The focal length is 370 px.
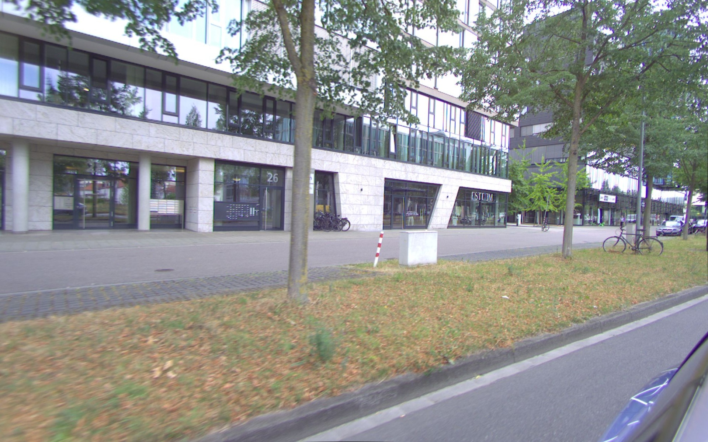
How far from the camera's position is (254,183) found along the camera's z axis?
936 inches

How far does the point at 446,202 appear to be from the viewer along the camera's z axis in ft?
94.2

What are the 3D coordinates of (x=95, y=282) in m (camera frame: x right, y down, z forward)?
(-4.69, 1.17, 6.77)

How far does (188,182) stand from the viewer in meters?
18.4

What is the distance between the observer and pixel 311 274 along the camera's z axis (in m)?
7.98

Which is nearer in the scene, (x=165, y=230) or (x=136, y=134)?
(x=136, y=134)

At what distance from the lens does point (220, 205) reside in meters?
18.0

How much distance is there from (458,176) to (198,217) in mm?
20402

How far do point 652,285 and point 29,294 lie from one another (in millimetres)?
10921

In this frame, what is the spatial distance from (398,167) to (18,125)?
19.4 metres

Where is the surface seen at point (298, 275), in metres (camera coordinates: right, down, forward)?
(-1.10, 1.22, 7.93)

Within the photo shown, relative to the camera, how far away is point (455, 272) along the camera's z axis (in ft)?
26.0

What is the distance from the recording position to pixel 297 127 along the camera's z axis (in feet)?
16.1

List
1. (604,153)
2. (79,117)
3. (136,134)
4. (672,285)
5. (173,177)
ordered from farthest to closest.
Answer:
(173,177), (604,153), (136,134), (79,117), (672,285)

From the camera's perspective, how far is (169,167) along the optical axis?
742 inches

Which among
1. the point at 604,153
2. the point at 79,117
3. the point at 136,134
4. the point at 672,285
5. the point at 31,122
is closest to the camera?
the point at 672,285

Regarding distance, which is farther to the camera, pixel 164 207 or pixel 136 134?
pixel 164 207

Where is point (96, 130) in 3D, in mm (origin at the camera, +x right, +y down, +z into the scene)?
(-9917, -3235, 14347)

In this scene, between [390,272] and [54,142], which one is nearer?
[390,272]

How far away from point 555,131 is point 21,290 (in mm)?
15695

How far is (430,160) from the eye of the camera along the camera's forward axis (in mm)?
30699

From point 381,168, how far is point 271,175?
25.5ft

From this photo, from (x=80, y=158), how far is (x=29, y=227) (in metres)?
3.41
